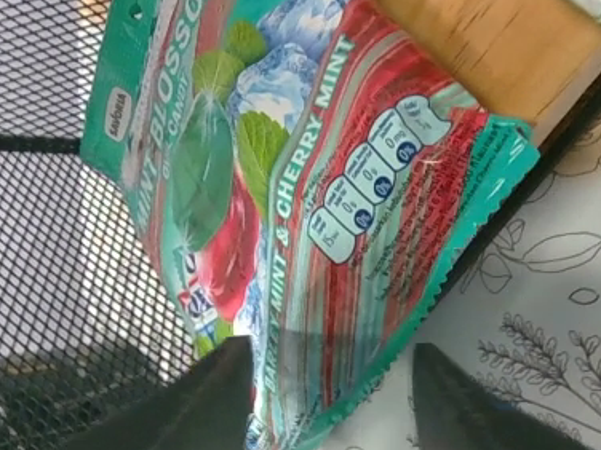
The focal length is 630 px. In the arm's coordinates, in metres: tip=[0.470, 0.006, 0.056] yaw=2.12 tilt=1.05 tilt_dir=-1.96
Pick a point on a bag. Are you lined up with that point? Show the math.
Bag: at (307, 173)
Where the gripper would land if lowered vertically: (330, 354)
Error right in the picture ≈ 0.003 m
Error up in the picture ≈ 0.041 m
Picture right, in the arm's axes = (cos(yaw), sin(yaw)) = (cos(2.12), sin(2.12)) = (-0.522, 0.853)
Picture up, in the arm's axes = (-sin(yaw), cos(yaw)) = (-0.853, -0.522)
Move = error right * picture right + error up * picture up = 0.003 * (-0.522, 0.853) + 0.041 * (-0.853, -0.522) = (-0.037, -0.019) m
Goal = tip + move = (0.470, 0.006) + (-0.037, -0.019) = (0.433, -0.013) m
Distance to move = sqrt((-0.037)^2 + (-0.019)^2) = 0.042 m
Lined up (within 0.02 m)? 0.042 >= 0.02, so no
